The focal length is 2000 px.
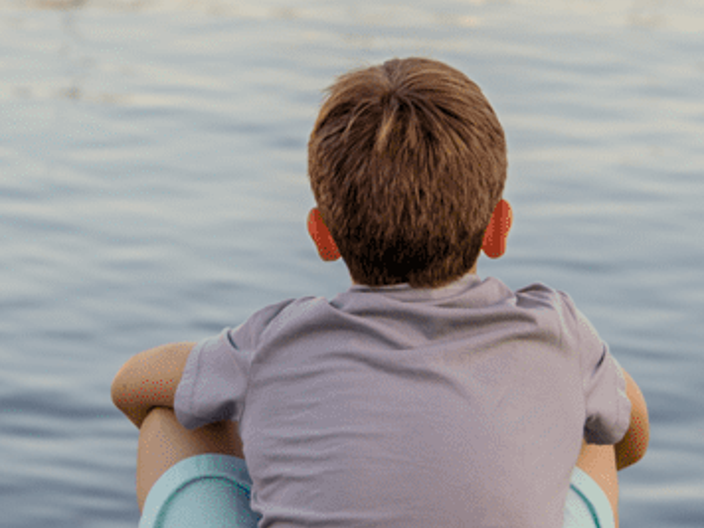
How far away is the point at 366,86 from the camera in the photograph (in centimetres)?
288

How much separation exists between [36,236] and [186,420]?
18.6ft

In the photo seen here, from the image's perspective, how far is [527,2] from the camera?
14509 millimetres

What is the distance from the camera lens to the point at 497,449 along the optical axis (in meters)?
2.88

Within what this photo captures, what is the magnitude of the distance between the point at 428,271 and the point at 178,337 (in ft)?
15.2

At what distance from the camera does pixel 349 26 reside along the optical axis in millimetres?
13504

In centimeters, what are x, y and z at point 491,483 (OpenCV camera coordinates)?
(20, 31, 286)

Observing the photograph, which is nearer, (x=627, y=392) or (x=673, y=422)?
(x=627, y=392)

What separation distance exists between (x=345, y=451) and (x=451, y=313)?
0.25m

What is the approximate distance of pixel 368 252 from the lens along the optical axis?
2.95 meters

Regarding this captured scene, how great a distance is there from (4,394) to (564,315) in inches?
165

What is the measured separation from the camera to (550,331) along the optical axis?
2.98 m

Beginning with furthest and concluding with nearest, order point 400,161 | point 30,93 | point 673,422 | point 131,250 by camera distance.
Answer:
1. point 30,93
2. point 131,250
3. point 673,422
4. point 400,161

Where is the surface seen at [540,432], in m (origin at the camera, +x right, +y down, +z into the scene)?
(0.28, 0.25, 2.94)

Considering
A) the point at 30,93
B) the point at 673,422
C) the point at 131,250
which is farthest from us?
the point at 30,93

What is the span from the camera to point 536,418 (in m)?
2.94

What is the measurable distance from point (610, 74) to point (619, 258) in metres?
3.86

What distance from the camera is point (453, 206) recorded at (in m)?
2.89

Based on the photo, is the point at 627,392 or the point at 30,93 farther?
the point at 30,93

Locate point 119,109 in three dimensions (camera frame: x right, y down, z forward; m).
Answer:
(-1.29, -0.85, 11.11)

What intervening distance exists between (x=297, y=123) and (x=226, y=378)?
7.91m

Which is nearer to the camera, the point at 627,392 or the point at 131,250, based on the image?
the point at 627,392

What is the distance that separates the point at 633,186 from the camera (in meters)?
9.94
